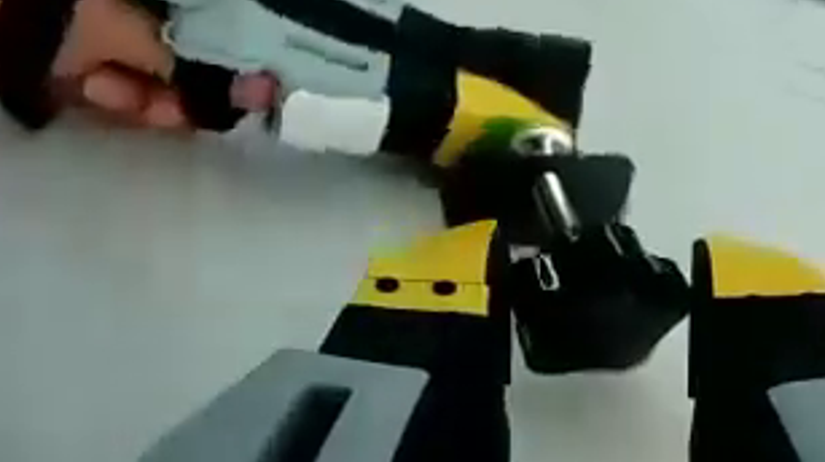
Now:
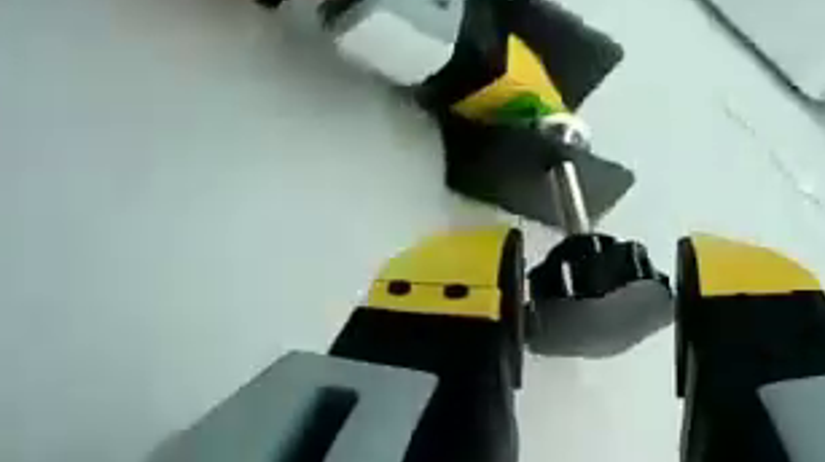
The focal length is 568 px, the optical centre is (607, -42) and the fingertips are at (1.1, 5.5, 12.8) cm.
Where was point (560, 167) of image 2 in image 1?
[542, 179]
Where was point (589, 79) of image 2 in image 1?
[573, 84]
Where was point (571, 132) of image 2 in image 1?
[549, 143]
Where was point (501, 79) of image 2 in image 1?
[456, 115]
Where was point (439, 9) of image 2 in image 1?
[361, 73]
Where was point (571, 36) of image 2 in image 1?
[522, 50]
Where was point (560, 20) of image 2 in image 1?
[501, 39]
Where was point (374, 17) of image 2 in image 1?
[291, 100]
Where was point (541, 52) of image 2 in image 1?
[499, 76]
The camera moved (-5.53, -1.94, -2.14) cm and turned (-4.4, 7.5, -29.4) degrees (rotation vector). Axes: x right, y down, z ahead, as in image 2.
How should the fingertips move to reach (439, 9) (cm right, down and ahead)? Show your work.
Match in image 1: (361, 73)
Lens distortion: too large to triangulate
Depth by eye: about 15.8 cm
Right of the camera: about -4.8 cm
Down from the camera: about 1.5 cm
From the fingertips = (right, down, depth) - fingertips = (-4.8, 1.5, 15.8) - (1.1, 5.5, 12.8) = (-5.9, -4.0, 3.0) cm
Would the fingertips close on that exact spot? no
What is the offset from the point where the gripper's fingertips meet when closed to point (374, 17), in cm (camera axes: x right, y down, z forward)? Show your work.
Match in image 1: (291, 100)
Lens distortion: too large to triangulate
Depth by eye: about 14.0 cm
Right of the camera: about -6.1 cm
Down from the camera: about 1.6 cm
From the fingertips = (right, down, depth) - fingertips = (-6.1, 1.6, 14.0) - (1.1, 5.5, 12.8) = (-7.2, -3.9, 1.2) cm
Would the fingertips close on that exact spot? no
